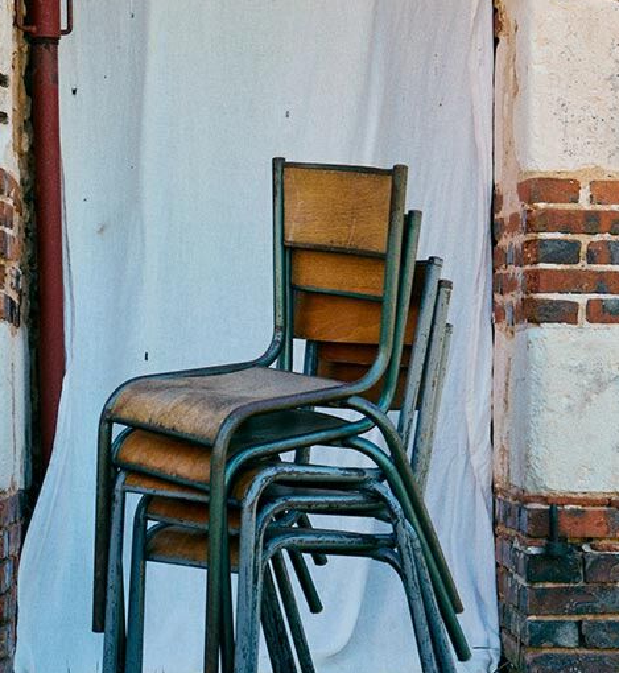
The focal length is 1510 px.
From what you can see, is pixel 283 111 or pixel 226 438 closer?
pixel 226 438

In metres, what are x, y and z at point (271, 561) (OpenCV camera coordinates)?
(-0.09, 0.52, 3.50)

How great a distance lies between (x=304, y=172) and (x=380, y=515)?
2.61 feet

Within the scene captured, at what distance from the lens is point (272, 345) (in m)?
3.50

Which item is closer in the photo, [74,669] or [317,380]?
[317,380]

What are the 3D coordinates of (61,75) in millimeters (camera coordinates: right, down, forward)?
(-707, -742, 4265)

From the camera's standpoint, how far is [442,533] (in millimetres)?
4236

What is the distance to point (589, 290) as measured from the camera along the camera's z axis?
3.82 meters

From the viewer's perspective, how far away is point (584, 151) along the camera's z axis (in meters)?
3.81

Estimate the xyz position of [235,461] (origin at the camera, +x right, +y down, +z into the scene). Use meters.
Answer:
(-0.15, 0.25, 3.03)

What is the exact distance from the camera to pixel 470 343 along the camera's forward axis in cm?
426

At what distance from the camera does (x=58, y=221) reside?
421 cm

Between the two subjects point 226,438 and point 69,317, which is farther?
point 69,317

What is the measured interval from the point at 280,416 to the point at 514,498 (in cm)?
91

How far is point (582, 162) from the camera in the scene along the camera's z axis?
3811 mm

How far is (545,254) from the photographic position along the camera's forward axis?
3.81m

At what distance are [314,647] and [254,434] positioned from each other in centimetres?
115

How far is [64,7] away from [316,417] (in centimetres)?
164

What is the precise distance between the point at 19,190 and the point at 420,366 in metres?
1.35

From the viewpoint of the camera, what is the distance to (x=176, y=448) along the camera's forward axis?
10.4ft

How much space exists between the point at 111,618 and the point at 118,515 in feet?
0.71
